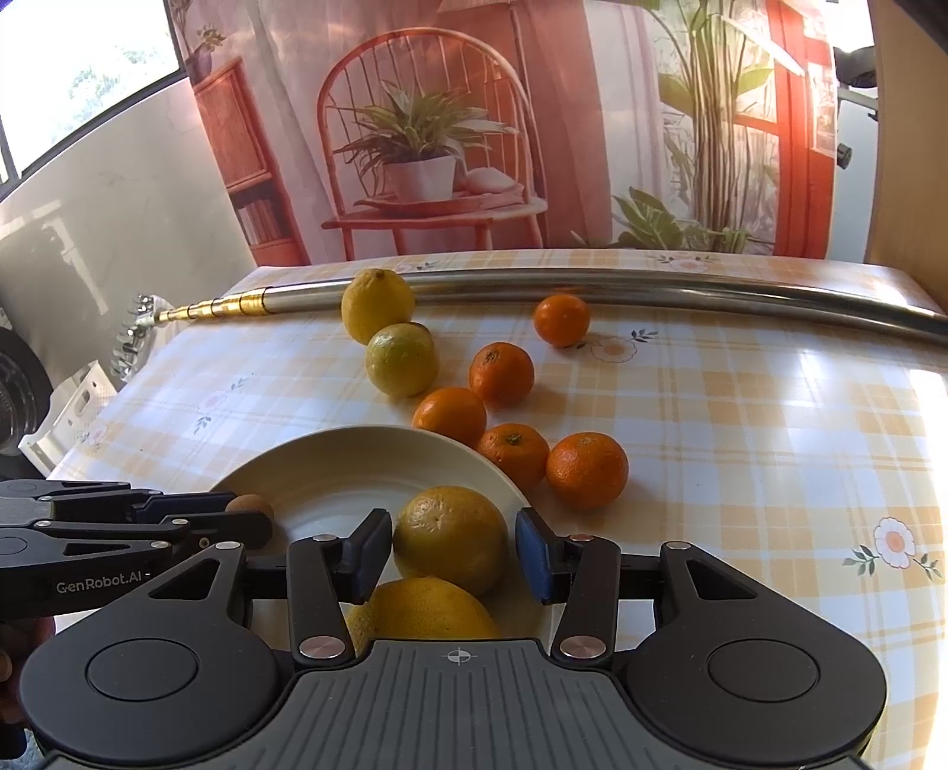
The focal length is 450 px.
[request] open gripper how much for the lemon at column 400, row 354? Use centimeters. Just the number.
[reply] 5
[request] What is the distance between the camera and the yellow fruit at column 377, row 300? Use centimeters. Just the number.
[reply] 31
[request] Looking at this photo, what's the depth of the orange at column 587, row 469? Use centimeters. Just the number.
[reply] 18
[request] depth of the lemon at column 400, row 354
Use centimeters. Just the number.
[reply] 27
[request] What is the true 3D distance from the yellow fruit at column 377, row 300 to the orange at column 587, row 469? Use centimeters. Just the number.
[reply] 20
